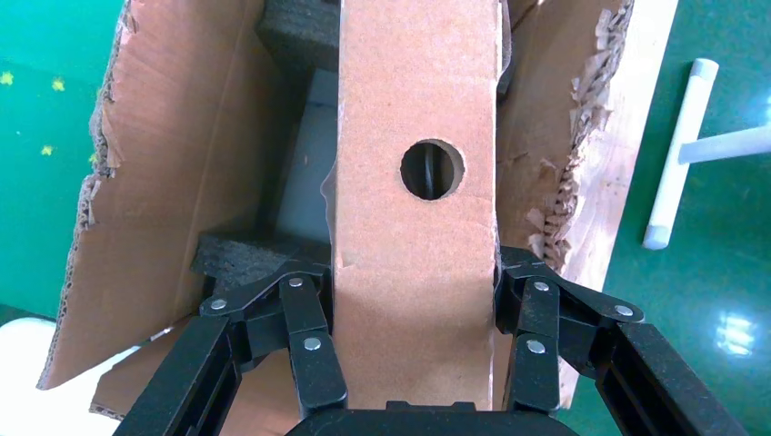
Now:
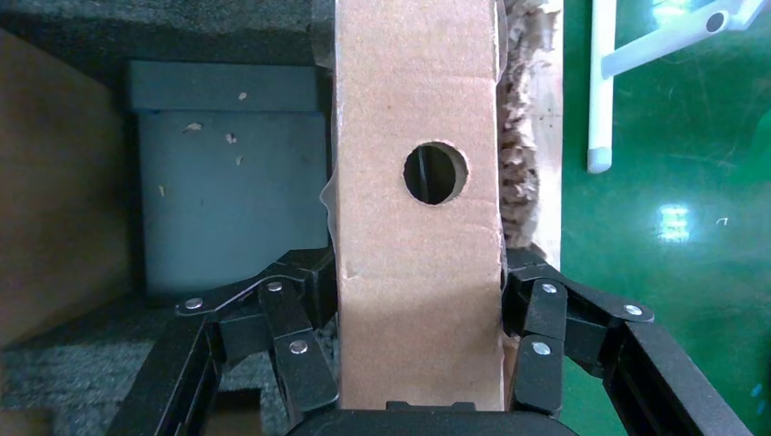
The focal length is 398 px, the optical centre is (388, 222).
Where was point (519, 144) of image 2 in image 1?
[573, 187]
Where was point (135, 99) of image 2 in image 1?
[311, 99]
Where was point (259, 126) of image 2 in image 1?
hidden
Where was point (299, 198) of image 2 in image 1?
hidden
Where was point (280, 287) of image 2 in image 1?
on the gripper
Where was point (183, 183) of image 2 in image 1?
[323, 164]
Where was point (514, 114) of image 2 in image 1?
[574, 169]
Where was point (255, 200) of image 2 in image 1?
hidden
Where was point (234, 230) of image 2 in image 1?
hidden
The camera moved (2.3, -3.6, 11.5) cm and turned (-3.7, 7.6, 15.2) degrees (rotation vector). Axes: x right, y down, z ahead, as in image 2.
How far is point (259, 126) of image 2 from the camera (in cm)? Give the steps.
Match in image 1: hidden, so can't triangulate
Depth by eye ≈ 37.4 cm
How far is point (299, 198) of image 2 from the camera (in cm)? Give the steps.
Match in image 1: hidden, so can't triangulate
Depth by eye ≈ 38.8 cm
